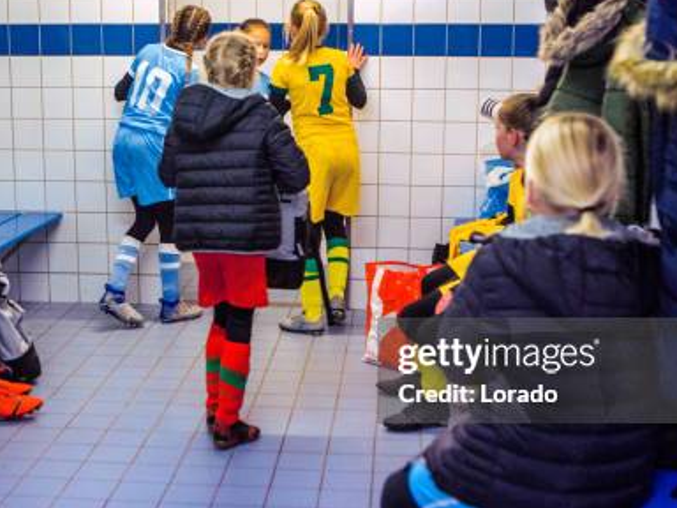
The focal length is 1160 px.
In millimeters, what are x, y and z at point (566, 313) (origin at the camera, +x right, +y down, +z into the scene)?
(462, 120, 2380)

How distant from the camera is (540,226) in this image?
96.1 inches

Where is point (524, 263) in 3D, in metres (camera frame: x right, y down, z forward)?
(0.38, 0.02, 2.39)

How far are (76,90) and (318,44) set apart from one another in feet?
4.73

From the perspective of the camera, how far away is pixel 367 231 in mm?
6430

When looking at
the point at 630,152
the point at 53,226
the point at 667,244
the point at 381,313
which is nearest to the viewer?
the point at 667,244

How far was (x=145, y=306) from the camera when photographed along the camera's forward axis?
654 centimetres

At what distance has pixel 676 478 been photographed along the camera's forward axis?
280cm

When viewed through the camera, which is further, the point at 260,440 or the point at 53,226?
the point at 53,226

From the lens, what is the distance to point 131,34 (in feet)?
20.5

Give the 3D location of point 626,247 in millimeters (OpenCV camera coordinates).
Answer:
(591, -13, 2419)

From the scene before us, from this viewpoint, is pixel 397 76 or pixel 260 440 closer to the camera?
pixel 260 440

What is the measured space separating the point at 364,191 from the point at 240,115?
89.5 inches

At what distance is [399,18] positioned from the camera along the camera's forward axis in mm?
6161

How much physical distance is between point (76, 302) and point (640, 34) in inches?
183

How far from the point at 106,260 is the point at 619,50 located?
14.4 feet

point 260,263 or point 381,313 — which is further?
point 381,313

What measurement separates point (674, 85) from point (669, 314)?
48 cm

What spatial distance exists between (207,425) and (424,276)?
43.4 inches

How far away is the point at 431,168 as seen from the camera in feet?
20.7

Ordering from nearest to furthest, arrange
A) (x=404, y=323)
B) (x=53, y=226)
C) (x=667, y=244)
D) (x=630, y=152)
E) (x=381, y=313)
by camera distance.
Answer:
1. (x=667, y=244)
2. (x=630, y=152)
3. (x=404, y=323)
4. (x=381, y=313)
5. (x=53, y=226)

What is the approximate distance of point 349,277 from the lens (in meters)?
6.48

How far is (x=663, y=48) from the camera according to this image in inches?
97.5
